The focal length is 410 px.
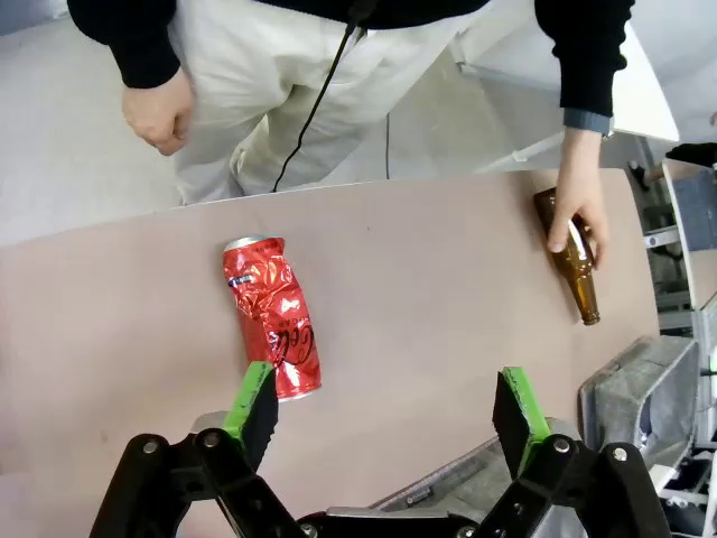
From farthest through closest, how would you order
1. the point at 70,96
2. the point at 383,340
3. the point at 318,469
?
the point at 70,96
the point at 383,340
the point at 318,469

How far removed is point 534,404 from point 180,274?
0.306 meters

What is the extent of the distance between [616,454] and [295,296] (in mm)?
276

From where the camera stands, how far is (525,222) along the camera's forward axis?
636 mm

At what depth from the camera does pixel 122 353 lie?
29.6cm

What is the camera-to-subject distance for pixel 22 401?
0.782 ft

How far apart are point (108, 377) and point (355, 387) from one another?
0.248 meters

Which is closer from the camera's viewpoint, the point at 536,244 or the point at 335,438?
the point at 335,438

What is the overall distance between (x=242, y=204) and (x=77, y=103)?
1001mm

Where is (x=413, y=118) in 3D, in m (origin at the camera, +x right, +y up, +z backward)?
(0.218, 0.617, -1.512)

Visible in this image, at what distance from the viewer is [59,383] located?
0.260 metres

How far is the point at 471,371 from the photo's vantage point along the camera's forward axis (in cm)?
52.3

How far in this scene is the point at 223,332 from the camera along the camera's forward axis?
349mm

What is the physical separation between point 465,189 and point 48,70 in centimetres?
124.4

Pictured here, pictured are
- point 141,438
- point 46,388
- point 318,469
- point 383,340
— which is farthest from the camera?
point 383,340

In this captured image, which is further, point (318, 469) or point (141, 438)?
point (318, 469)

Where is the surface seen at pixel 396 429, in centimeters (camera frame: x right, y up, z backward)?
(4.3, -17.7, -44.2)

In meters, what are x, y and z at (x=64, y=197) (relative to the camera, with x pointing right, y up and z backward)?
(-0.799, 0.210, -0.888)

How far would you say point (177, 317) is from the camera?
1.072ft

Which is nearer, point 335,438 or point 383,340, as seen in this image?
point 335,438

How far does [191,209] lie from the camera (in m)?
0.342

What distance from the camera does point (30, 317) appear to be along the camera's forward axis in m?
0.252

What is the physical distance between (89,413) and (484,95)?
2003 millimetres
